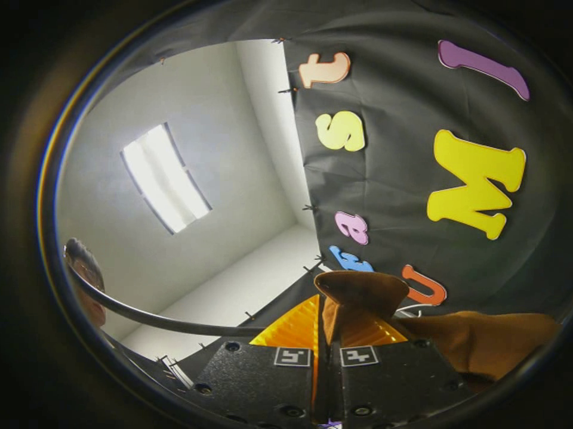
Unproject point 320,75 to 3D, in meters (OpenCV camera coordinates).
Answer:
(0.090, -0.633, 0.561)

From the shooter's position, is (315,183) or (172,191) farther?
(172,191)

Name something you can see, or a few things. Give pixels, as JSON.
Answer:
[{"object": "ceiling light", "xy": [163, 179]}, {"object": "brown garment", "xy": [361, 291]}]

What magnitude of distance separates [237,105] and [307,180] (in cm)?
128.2

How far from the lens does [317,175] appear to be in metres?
0.99

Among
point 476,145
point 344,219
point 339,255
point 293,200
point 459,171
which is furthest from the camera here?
point 293,200

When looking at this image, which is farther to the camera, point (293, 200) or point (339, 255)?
point (293, 200)

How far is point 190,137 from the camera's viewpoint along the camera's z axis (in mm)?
1474

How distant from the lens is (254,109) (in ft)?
5.49

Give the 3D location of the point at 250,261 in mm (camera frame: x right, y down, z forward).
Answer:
(-465, 657, 2332)

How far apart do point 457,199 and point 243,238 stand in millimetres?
2235

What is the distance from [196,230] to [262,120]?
57.20 inches

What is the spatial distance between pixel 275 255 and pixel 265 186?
0.94 m

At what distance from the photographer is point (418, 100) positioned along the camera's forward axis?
0.36 m

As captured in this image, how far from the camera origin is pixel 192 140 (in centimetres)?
150.4

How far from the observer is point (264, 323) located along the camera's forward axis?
1296mm

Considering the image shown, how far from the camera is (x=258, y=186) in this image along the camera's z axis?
2.17 metres

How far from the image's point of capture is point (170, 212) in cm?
163.6
